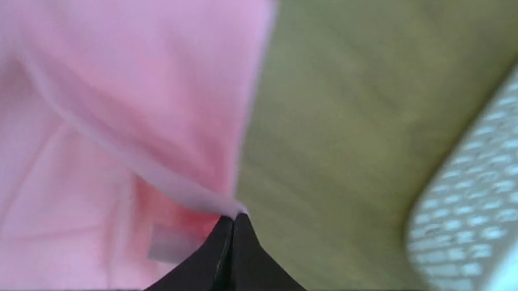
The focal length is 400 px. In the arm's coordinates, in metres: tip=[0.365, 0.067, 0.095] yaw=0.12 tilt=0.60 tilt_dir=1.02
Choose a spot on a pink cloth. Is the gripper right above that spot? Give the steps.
Pink cloth: at (92, 50)
Where the gripper would land: (185, 156)
Offset right in the picture ≈ -0.038 m
Offset up in the picture ≈ 0.056 m
Picture right, in the arm's axes = (cos(yaw), sin(yaw)) = (cos(0.12), sin(0.12)) = (0.993, 0.120)
Picture up, in the arm's axes = (-sin(yaw), cos(yaw)) = (-0.120, 0.993)
Move = offset right * picture right + offset up * picture up = -0.038 * (0.993, 0.120) + 0.056 * (-0.120, 0.993) = (-0.044, 0.051) m
Goal = tip + move = (0.365, 0.067) + (-0.044, 0.051) = (0.321, 0.118) m
Length of the move = sqrt((-0.044)^2 + 0.051^2) = 0.067 m
Lined up (within 0.02 m)? 0.067 >= 0.02, so no
